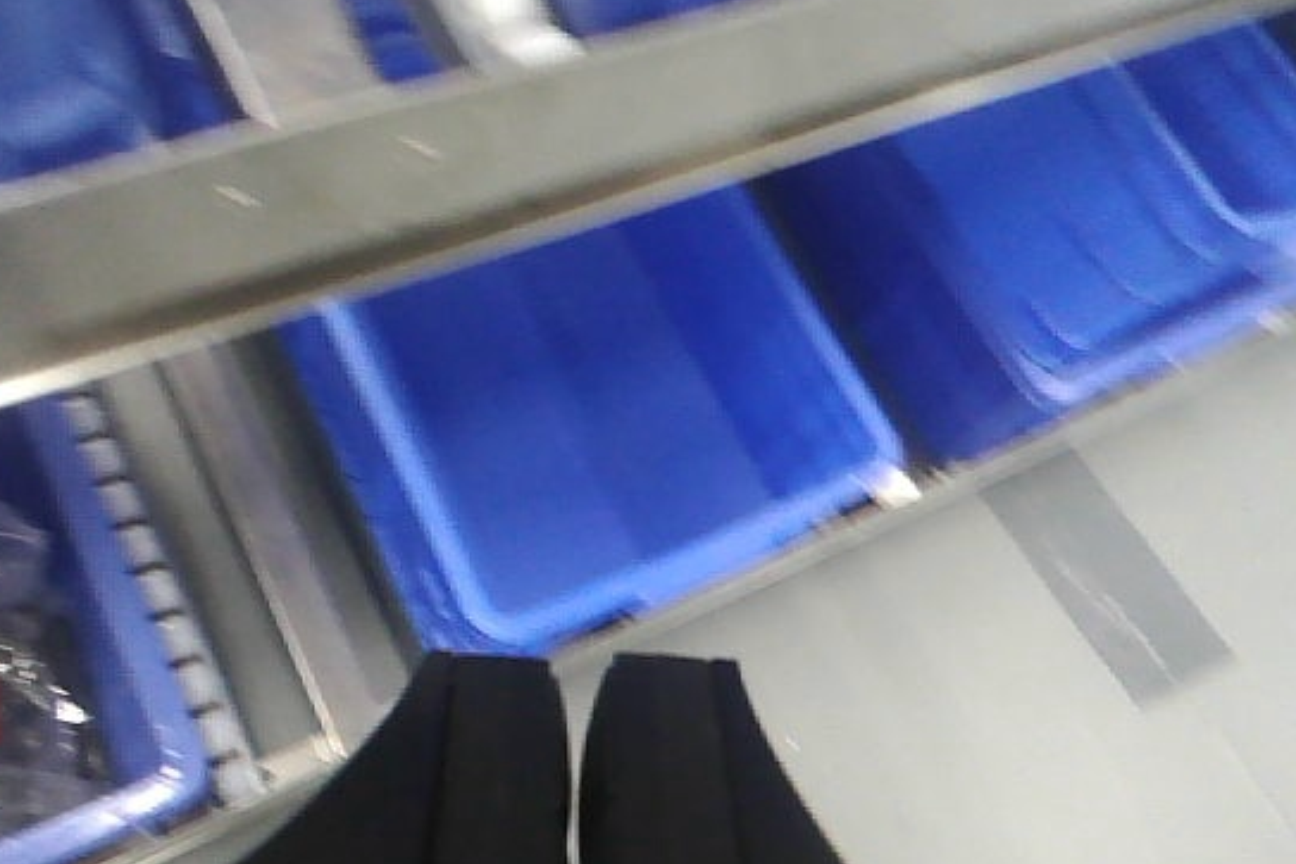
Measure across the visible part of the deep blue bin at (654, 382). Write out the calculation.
Real span ≈ 35.7 cm
Edge pixels: (368, 515), (814, 309)
Span in pixels = √((814 − 368)² + (515 − 309)²) = 491 px
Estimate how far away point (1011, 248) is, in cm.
89.4
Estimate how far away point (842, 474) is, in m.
0.875
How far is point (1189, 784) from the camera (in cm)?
112.4
